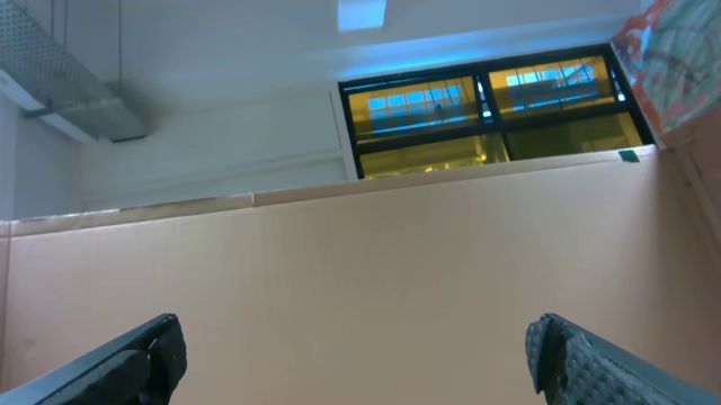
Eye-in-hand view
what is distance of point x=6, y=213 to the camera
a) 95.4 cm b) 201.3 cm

b)

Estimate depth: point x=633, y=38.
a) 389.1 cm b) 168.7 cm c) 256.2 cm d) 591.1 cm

c)

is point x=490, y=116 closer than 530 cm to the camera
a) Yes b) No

a)

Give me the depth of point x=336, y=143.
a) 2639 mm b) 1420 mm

a)

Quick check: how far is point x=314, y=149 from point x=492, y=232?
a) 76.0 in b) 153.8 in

a)

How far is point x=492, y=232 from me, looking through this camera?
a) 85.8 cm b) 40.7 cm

a)

